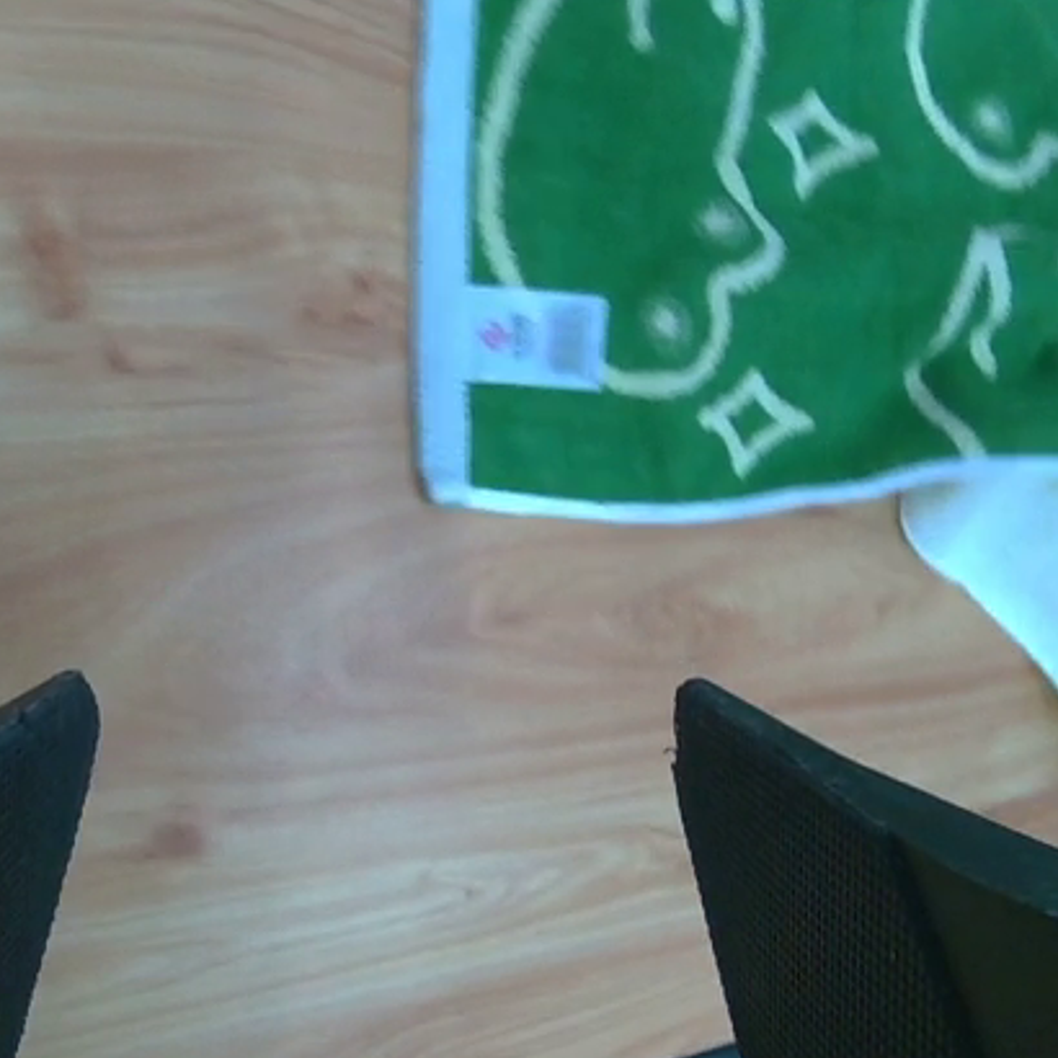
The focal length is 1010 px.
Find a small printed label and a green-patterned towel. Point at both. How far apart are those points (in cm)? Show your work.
Small printed label: at (535, 339), depth: about 32.3 cm
Green-patterned towel: at (793, 223), depth: about 35.7 cm
Offset in the image plane: about 10.9 cm
Depth offset = 35.7 - 32.3 = 3.4 cm
Distance = sqrt(offset in the image plane^2 + depth offset^2) = sqrt(10.9^2 + 3.4^2) = 11.4 cm
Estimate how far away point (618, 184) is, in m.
0.333
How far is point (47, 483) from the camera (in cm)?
27.8
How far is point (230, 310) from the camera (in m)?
0.293
